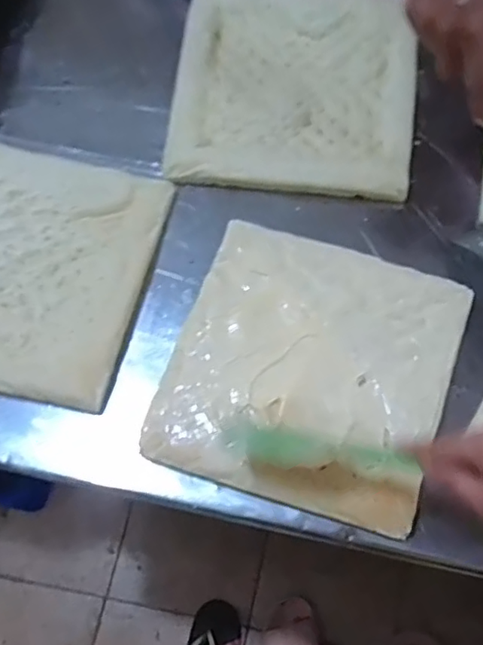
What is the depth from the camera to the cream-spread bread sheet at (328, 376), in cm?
54.6
